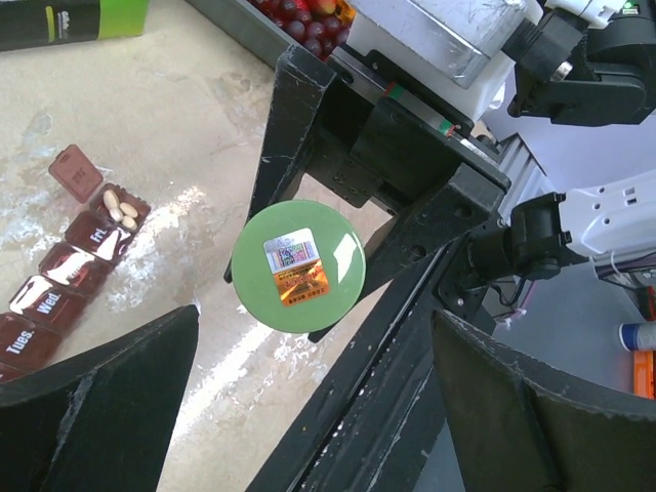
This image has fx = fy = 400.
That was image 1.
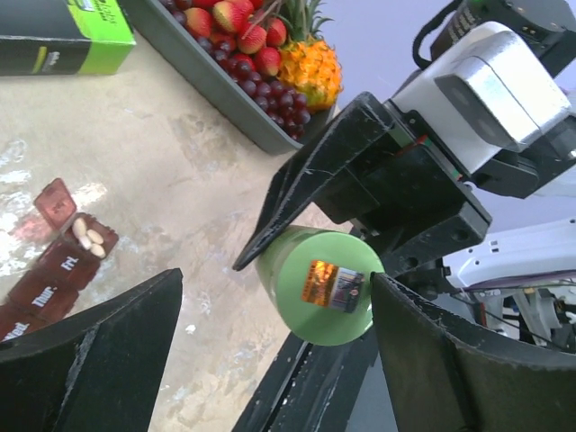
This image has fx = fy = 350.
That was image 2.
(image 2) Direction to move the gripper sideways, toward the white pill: left.
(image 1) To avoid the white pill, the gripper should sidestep right.
